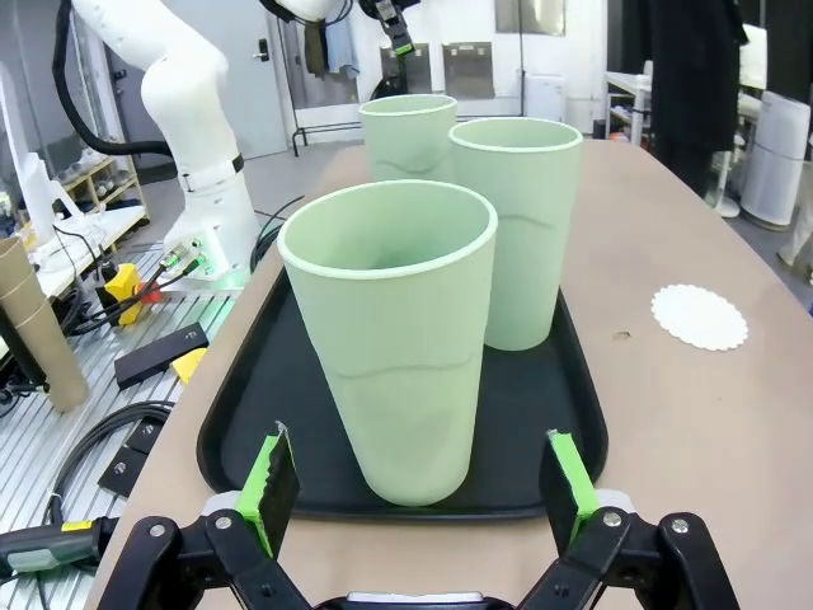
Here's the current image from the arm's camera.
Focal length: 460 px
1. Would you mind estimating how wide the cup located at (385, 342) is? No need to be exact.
71 mm
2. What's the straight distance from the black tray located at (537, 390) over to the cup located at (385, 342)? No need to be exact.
178 mm
